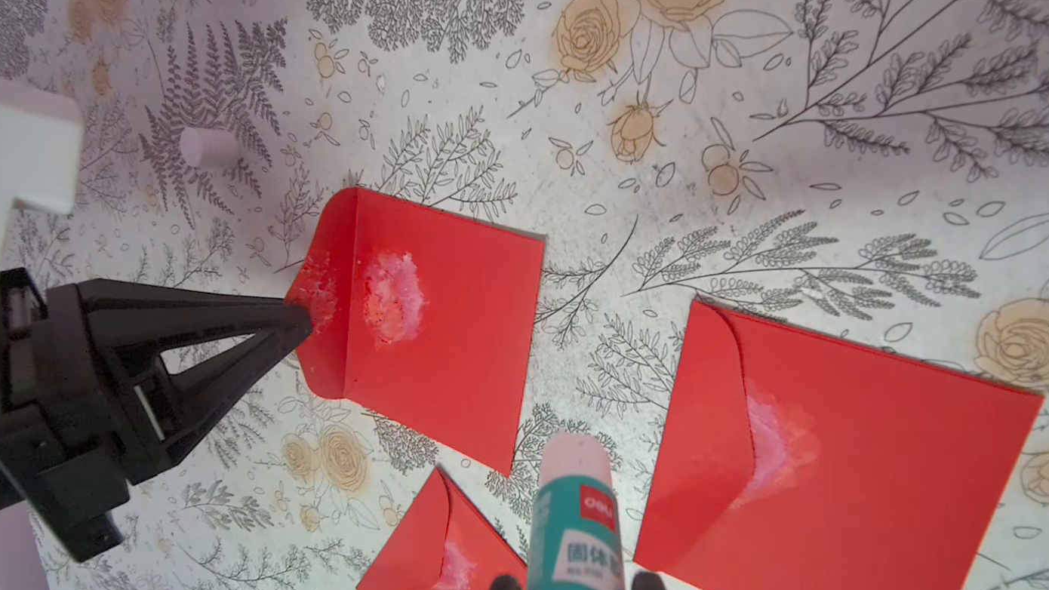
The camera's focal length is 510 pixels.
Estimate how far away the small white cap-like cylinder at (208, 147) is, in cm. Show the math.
Physical size ≈ 3.5 cm
Endpoints: (178, 146), (240, 150)
Size in pixels = √((240 − 178)² + (150 − 146)²) = 62 px
Depth = focal length × physical size / size in pixels = 510 × 3.5 / 62 = 28.8 cm
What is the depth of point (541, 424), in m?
0.233
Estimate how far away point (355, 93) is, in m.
0.245
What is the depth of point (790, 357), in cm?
18.2
